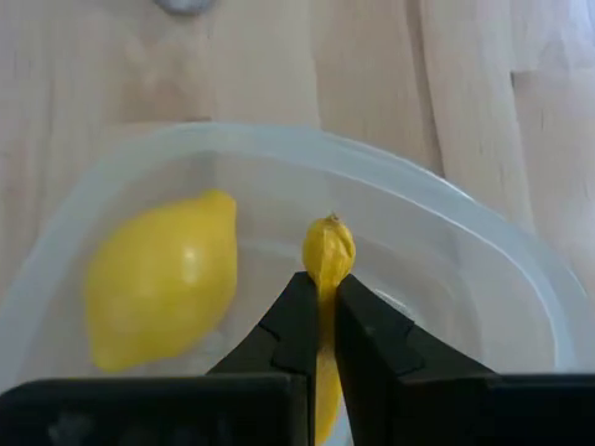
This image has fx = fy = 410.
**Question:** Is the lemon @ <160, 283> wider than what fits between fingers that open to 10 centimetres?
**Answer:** no

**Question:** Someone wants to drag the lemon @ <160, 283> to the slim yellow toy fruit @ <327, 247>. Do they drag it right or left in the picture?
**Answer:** right

